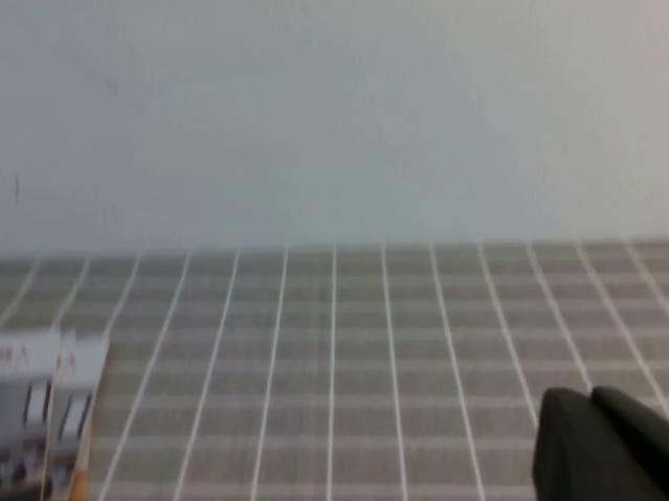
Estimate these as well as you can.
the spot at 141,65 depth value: 53.0 centimeters
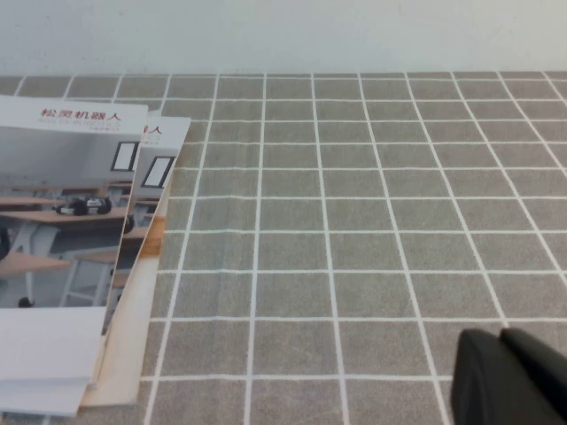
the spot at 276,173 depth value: 42.5 centimeters
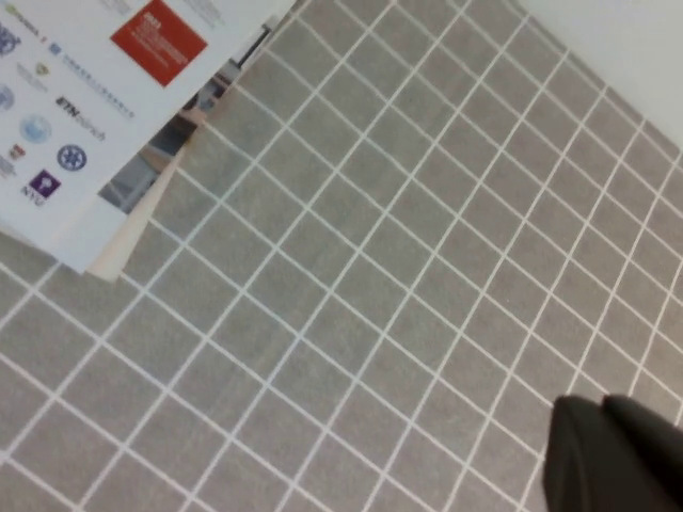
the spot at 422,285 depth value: 47.4 centimeters
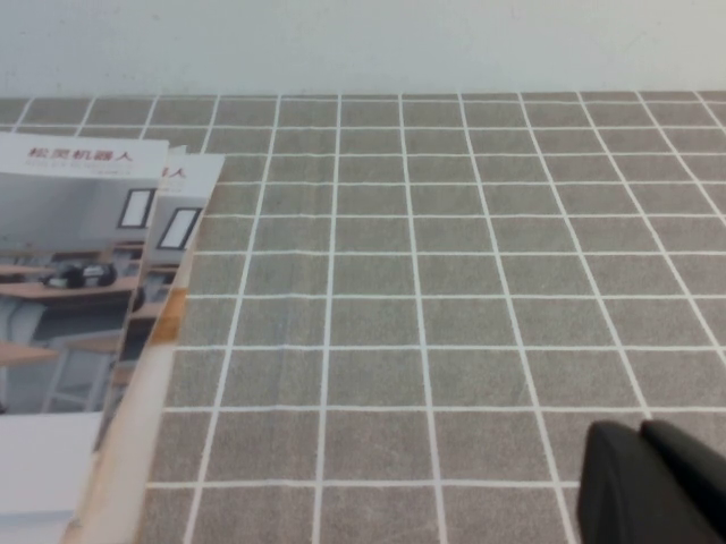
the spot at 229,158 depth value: 47.6 centimeters
